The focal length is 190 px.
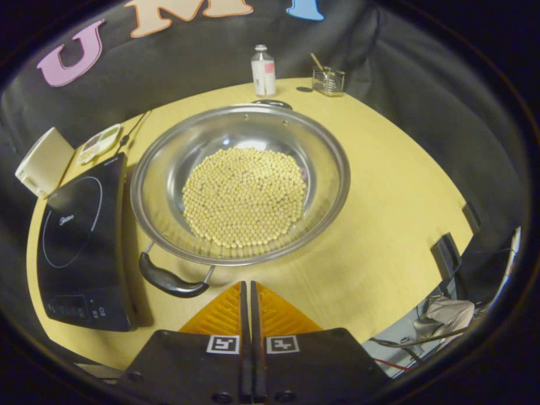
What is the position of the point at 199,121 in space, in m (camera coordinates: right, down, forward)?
(-0.108, -0.150, 0.258)

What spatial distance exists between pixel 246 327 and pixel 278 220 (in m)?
0.161

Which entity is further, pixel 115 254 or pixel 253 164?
pixel 253 164

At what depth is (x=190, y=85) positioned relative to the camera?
44.9cm

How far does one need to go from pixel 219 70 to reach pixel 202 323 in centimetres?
67.8

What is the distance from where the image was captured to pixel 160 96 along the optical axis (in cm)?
43.3

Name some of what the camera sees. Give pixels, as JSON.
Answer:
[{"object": "black induction cooktop", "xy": [80, 236]}]

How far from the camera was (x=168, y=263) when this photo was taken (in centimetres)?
20.7

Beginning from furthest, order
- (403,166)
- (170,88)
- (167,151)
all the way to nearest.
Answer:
(170,88) → (403,166) → (167,151)

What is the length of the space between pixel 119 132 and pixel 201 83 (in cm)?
31.7

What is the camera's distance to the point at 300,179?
0.846ft

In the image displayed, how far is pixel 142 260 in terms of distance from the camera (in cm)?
15.2

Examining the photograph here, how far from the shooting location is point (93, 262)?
0.465 feet

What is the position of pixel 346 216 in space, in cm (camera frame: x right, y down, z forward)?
(10.7, 2.2, 24.4)

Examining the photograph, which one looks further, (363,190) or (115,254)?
(363,190)

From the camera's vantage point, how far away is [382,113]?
0.738 m

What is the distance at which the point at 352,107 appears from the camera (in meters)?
0.444

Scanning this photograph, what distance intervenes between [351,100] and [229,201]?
53.5 centimetres
